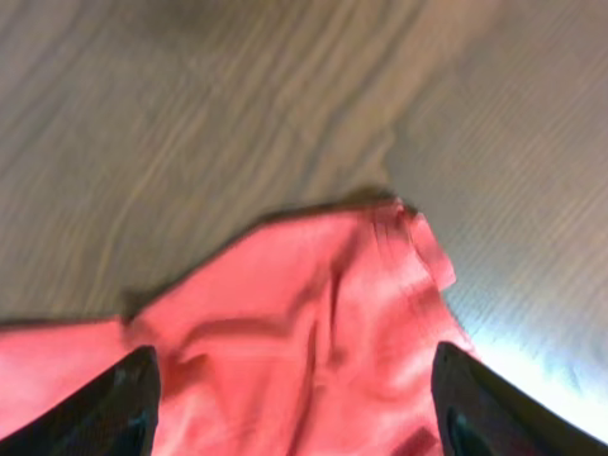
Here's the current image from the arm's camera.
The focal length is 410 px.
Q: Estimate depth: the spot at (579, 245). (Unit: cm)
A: Approximately 25.2 cm.
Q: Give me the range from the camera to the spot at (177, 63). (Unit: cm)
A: Approximately 24.8 cm.
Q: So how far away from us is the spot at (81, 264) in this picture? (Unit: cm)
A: Approximately 26.8 cm.
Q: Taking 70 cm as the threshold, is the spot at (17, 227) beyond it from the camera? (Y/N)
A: N.
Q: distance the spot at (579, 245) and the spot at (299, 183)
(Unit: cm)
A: Approximately 17.4 cm.
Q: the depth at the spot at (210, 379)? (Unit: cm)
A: Approximately 27.4 cm.
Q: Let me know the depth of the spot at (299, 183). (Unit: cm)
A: Approximately 25.4 cm.
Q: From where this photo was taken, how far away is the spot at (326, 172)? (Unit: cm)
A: Approximately 25.3 cm.
